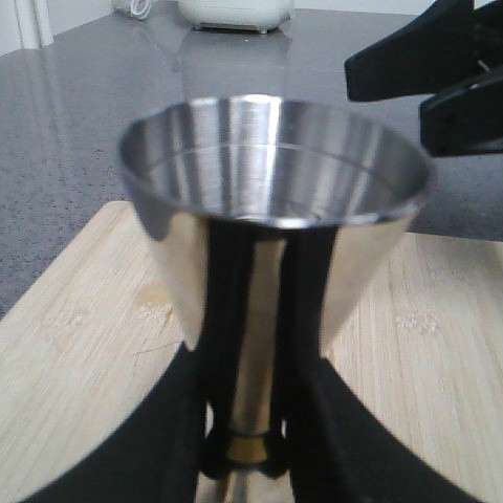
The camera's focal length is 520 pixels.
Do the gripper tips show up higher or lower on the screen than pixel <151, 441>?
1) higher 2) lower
1
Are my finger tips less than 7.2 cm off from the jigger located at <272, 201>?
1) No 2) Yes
2
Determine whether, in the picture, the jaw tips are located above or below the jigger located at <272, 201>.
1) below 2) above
1
